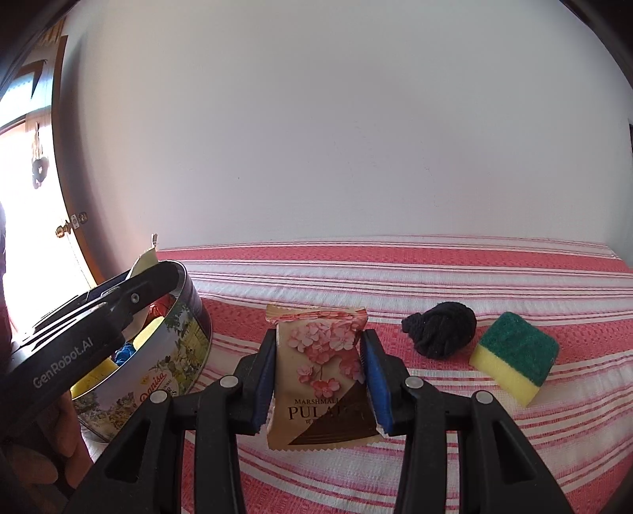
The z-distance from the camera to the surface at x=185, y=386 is 20 cm.
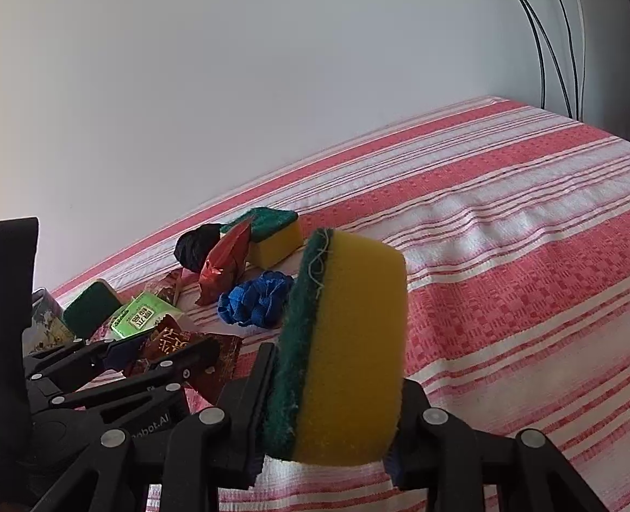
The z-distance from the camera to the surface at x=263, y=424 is 7 cm.
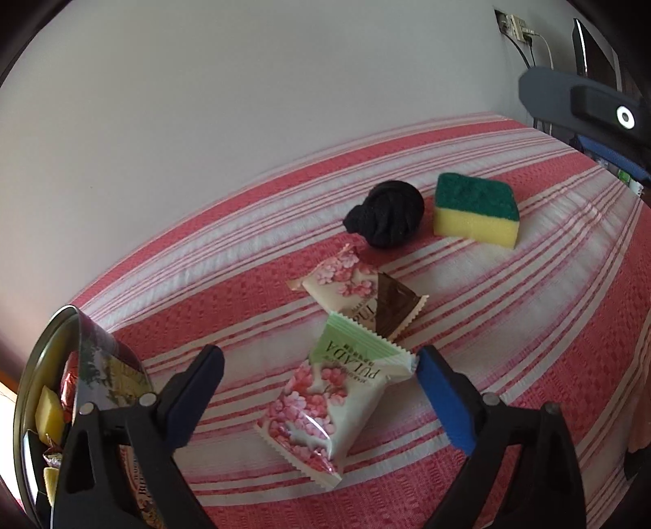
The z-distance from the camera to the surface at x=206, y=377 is 9 cm.
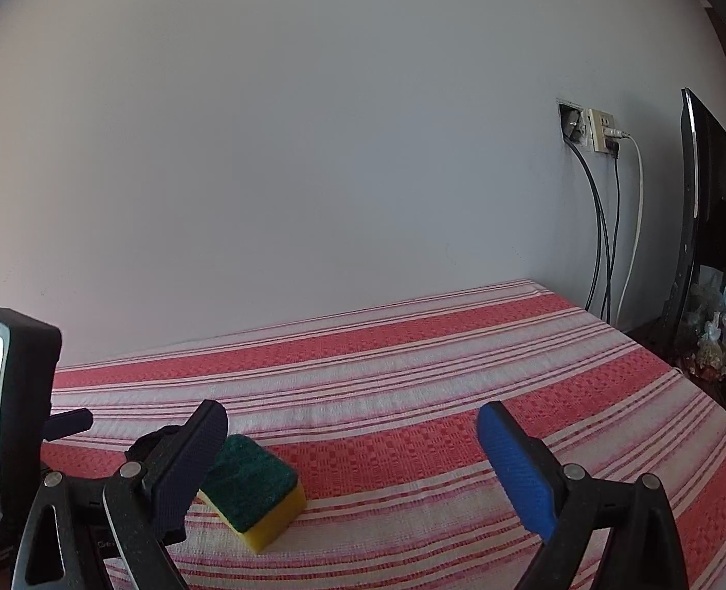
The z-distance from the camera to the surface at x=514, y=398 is 21 cm.
